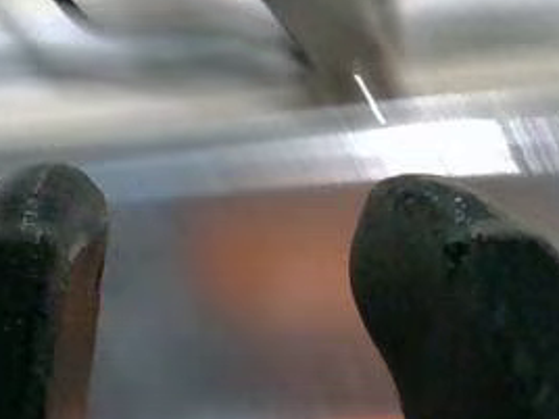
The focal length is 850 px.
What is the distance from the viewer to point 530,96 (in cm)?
38.1

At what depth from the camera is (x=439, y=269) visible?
0.265 feet

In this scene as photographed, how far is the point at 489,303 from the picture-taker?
73mm

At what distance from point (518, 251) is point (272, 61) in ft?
1.141

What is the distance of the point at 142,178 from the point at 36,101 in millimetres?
89

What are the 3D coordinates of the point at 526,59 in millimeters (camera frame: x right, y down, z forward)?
(117, -73, 410)

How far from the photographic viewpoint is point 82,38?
1.385ft

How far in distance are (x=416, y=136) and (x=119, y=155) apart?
12.8 cm

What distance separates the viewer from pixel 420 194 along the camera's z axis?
9.4 centimetres

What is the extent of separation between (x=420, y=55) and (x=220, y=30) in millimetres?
100

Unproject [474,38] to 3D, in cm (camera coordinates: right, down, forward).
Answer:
(9.6, -8.6, 42.3)

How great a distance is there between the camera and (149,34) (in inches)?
16.56

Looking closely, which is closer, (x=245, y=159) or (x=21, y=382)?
(x=21, y=382)

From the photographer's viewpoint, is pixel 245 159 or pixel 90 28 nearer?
pixel 245 159

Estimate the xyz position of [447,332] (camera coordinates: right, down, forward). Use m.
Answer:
(0.015, 0.011, 0.078)

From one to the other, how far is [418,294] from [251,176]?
0.903 feet

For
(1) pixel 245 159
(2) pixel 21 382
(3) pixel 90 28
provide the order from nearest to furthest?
(2) pixel 21 382 < (1) pixel 245 159 < (3) pixel 90 28

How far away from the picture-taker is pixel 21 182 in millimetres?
88

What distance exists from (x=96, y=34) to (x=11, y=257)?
1.218 ft

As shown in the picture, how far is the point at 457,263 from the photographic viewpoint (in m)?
0.079

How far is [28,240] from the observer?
7.3 cm

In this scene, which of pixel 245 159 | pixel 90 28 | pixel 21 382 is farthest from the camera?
pixel 90 28
